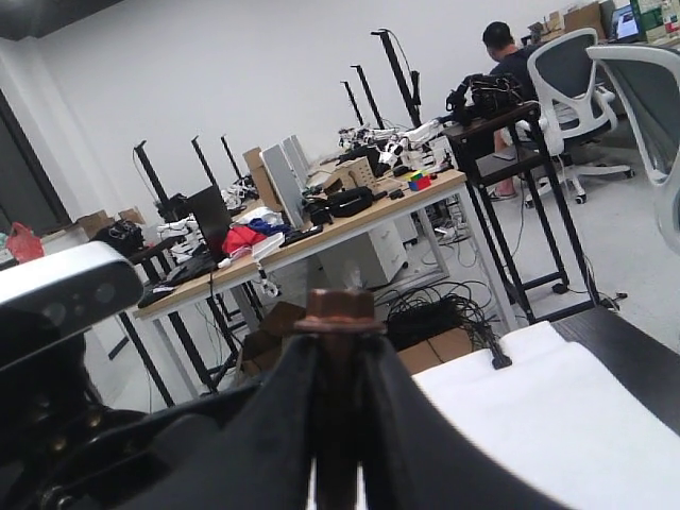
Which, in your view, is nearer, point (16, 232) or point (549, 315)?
point (549, 315)

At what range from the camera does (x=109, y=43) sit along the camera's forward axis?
15.639 feet

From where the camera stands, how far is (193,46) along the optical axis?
471.8 cm

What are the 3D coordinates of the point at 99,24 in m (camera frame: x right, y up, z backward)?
(-2.173, 1.860, -4.742)

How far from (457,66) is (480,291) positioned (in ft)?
8.760

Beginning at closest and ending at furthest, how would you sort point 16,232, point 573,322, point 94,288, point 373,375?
point 373,375
point 94,288
point 573,322
point 16,232

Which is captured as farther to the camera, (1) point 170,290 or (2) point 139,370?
(2) point 139,370

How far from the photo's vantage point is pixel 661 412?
1.520ft

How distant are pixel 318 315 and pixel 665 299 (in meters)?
2.223

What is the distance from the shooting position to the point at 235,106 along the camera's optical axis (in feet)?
15.864

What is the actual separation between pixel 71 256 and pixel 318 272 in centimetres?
342.5

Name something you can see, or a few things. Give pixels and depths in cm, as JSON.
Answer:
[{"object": "bolt", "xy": [337, 309], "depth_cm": 11.3}]

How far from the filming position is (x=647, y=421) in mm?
458

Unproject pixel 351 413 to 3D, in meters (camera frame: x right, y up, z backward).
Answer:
(0.002, -0.039, -0.112)

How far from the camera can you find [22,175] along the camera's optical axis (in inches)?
170.65

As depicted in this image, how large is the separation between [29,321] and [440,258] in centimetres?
309.5

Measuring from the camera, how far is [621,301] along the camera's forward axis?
6.789ft

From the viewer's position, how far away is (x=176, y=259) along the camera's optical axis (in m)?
2.396
